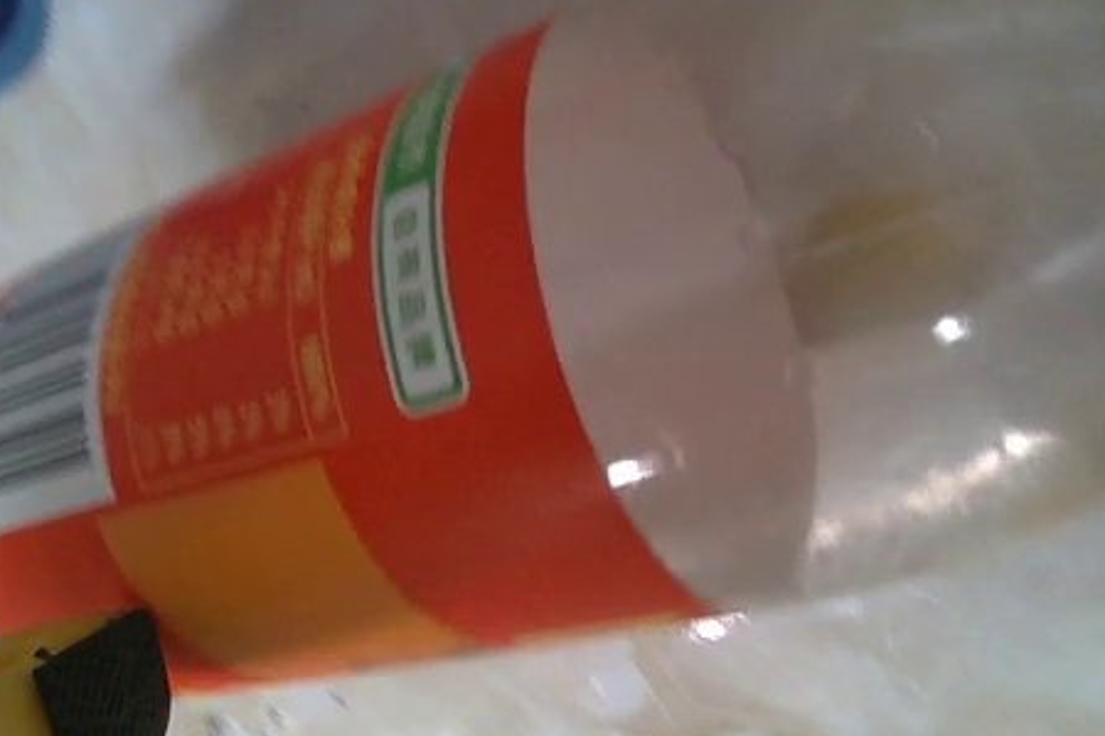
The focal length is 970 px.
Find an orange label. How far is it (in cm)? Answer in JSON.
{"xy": [274, 417], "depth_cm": 7.9}
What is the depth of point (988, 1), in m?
0.096
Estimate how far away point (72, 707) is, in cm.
8.0
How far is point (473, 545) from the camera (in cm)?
7.8
